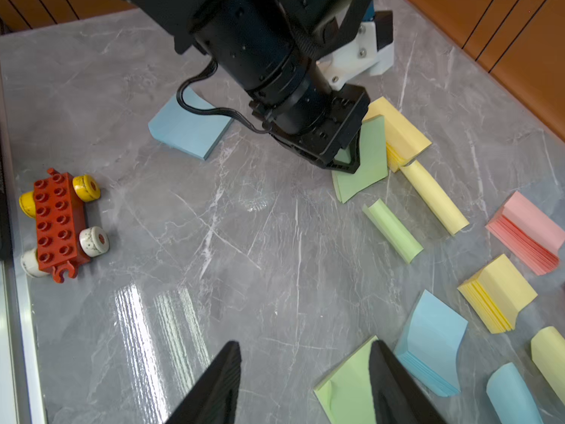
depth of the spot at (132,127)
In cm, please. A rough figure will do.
around 36 centimeters
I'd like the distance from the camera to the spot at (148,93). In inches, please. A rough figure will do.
around 15 inches
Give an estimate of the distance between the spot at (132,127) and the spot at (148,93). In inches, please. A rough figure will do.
around 2 inches
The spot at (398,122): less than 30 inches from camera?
yes
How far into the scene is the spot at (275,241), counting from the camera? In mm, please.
around 295 millimeters
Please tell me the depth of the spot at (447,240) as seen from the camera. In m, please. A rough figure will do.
around 0.30 meters
